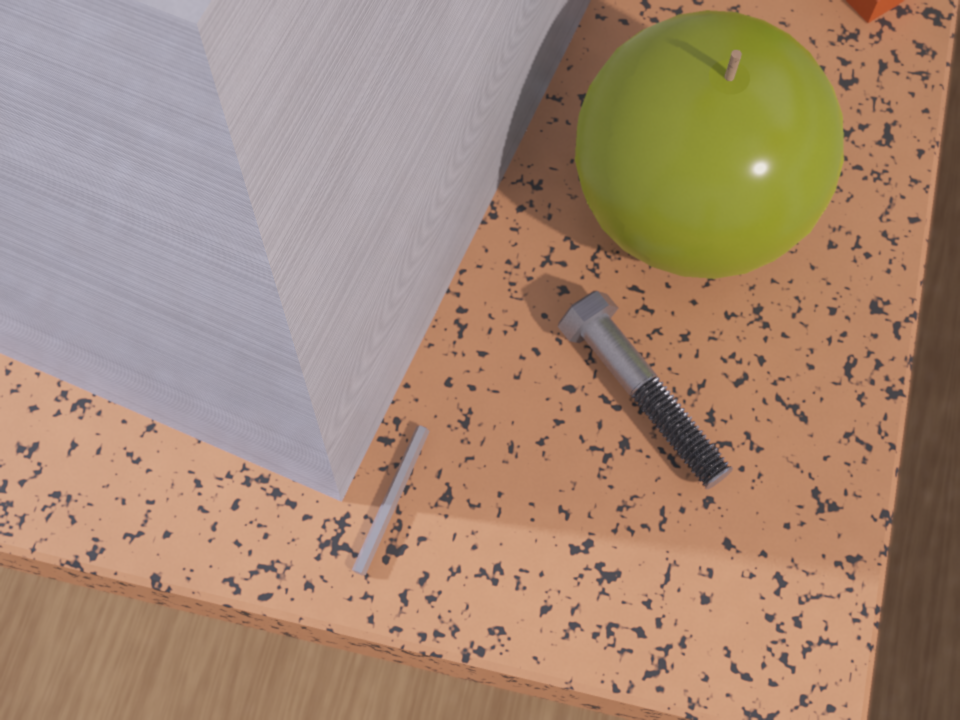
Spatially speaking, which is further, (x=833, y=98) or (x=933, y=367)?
(x=933, y=367)

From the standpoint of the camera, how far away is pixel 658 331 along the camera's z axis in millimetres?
401

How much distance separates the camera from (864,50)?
43.9 cm

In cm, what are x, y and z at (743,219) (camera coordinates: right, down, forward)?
(6.9, -3.7, 35.7)

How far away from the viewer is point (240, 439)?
14.42 inches

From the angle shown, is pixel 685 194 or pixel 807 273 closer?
pixel 685 194

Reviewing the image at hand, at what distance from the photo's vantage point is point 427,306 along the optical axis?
0.388 m

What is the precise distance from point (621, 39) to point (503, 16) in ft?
0.364

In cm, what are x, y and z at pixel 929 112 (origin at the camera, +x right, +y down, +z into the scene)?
(14.1, -7.8, 43.0)

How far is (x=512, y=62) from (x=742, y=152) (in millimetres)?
67

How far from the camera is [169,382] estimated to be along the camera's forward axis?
34.5 cm

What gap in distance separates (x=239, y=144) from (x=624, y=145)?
171 millimetres

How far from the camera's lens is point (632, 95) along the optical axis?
0.359 metres

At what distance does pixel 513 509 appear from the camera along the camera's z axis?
380mm

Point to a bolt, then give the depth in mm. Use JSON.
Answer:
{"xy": [642, 384], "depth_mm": 382}

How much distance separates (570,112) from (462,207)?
6.9 centimetres

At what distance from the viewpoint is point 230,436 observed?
36.8 cm

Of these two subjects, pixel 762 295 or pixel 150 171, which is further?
pixel 762 295
